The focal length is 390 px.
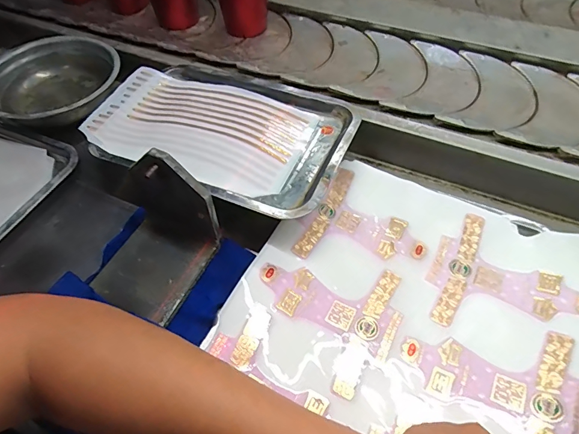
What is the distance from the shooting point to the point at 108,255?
44.3cm

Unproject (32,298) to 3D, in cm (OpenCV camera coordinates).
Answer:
(-16.2, 5.1, 24.1)

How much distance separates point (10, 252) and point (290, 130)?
0.363 metres

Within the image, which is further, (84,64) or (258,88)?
(84,64)

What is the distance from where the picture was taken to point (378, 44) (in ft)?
2.133

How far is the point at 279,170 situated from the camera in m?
0.459

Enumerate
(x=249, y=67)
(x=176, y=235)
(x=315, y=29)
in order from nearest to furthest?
(x=176, y=235) < (x=249, y=67) < (x=315, y=29)

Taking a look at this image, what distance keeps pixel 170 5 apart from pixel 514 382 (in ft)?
2.559

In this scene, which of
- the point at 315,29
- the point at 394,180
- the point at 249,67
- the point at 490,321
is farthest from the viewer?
the point at 315,29

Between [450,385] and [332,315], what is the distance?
4.69 inches

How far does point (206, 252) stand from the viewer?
436 mm

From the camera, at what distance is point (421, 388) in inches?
14.23

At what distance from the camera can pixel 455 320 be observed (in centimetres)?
39.6

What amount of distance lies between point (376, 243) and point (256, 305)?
0.155 m

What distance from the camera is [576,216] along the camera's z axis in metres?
0.524

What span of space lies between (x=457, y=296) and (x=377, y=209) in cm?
12.6

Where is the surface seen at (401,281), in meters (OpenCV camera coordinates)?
(0.118, 0.068, 0.421)

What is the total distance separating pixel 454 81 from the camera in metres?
0.592

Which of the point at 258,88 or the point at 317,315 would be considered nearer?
the point at 317,315

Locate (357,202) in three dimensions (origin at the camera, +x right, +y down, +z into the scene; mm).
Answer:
(81, -18, 476)

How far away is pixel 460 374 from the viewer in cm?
36.4

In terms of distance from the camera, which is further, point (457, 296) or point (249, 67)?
point (249, 67)

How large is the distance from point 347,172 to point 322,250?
12.1 centimetres
